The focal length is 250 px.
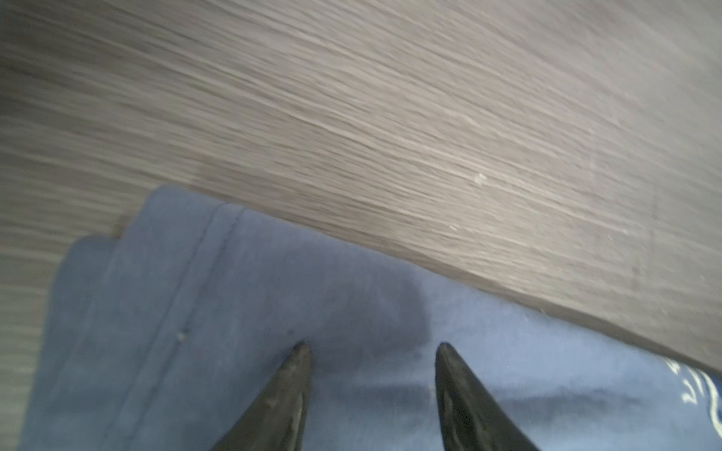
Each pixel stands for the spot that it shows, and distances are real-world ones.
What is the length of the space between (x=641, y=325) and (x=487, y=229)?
12.7cm

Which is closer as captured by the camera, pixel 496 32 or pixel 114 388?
pixel 114 388

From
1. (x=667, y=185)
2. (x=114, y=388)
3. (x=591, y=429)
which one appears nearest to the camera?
(x=114, y=388)

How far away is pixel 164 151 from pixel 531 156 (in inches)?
6.62

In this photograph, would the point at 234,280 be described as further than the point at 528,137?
No

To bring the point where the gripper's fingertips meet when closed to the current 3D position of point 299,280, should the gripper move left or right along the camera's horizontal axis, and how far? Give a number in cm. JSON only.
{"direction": "left", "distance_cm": 2.5}

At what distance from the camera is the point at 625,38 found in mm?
167

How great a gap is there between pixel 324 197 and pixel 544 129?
0.128 metres

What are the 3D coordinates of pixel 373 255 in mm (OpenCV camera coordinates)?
(2, 15, 105)

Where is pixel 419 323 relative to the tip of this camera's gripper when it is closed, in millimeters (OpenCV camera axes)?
(23, -8, 15)

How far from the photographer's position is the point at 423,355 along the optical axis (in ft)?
0.356

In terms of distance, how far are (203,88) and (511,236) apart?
0.151 meters

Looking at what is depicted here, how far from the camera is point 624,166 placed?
16.0 cm

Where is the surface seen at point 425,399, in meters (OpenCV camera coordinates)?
(0.024, 0.072, 0.107)

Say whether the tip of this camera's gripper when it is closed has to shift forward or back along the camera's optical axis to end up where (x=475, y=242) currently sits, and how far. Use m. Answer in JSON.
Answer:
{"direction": "forward", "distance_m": 0.030}

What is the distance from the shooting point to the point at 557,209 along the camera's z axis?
14.1cm

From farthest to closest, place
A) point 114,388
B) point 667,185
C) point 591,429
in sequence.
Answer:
point 667,185
point 591,429
point 114,388

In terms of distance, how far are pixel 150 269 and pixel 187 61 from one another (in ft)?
0.231

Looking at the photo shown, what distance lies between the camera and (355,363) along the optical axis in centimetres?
10.1

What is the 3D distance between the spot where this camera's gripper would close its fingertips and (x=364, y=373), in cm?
1.1

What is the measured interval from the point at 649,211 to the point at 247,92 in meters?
0.244

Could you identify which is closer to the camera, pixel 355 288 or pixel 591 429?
pixel 355 288

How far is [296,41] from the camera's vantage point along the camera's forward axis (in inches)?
4.09

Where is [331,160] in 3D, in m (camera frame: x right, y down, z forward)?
(-0.015, -0.022, 0.106)

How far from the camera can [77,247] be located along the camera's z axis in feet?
0.263

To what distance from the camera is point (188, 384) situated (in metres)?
0.086

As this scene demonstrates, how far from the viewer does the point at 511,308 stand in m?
0.121
